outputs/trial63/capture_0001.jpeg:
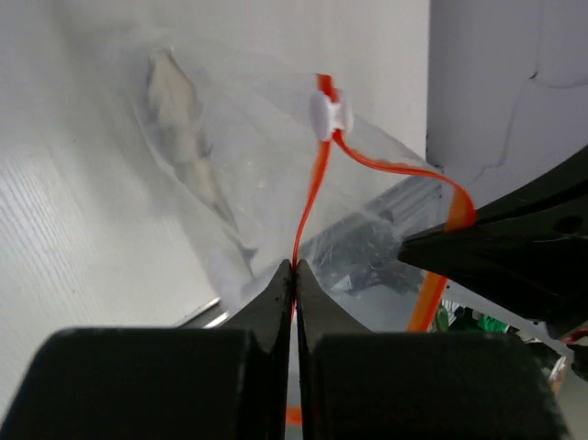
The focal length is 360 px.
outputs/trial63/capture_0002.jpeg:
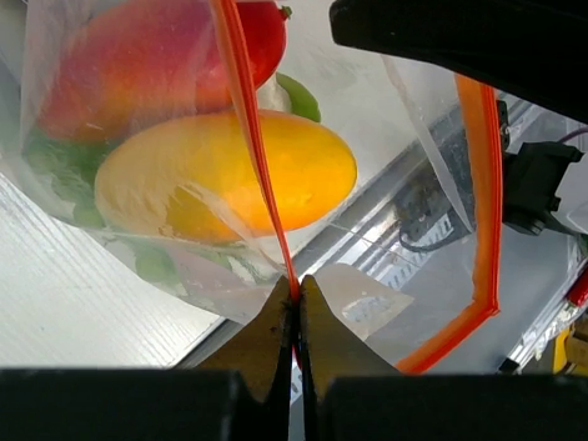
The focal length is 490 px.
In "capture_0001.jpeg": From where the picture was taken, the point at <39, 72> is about 27.7 cm away.
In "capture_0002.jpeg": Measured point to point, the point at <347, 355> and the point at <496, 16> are 8.2 cm apart.
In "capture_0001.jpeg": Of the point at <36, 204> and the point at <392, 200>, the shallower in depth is the point at <36, 204>.
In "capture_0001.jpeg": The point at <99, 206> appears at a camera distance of 33.4 cm.
